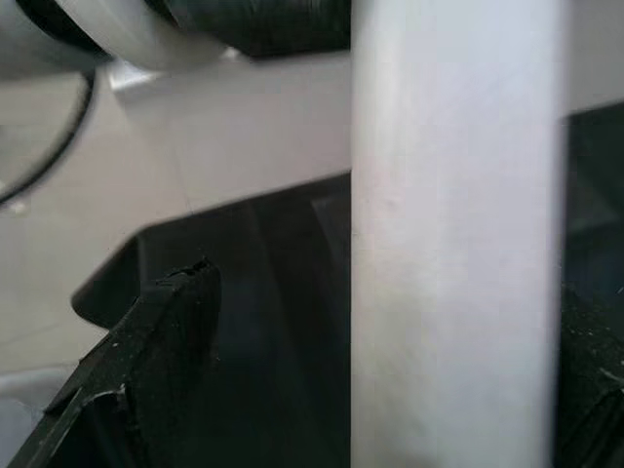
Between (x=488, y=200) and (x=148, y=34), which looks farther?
(x=148, y=34)

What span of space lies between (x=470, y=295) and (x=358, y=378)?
0.077 ft

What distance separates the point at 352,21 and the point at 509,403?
6.5cm

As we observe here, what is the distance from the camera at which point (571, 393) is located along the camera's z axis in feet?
0.214

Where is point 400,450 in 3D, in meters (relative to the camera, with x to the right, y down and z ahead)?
(0.014, 0.035, 0.063)

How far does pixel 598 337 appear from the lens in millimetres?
67

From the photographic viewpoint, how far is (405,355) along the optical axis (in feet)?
0.197

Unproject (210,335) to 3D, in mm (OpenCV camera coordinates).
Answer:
(-25, 26, 97)

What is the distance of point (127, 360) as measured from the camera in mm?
63

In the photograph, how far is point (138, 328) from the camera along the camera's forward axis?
69 millimetres

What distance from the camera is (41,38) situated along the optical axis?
0.308ft

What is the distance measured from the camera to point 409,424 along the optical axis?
0.201ft

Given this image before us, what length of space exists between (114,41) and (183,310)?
58mm

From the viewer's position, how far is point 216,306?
103mm

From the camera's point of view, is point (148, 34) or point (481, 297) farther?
point (148, 34)

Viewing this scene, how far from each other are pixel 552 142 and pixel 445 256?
0.083 feet

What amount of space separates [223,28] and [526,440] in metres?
0.083

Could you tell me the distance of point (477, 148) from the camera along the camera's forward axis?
0.056 m

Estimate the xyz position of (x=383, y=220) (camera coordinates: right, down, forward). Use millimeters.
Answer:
(11, -1, 60)

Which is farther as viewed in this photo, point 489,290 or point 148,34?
point 148,34
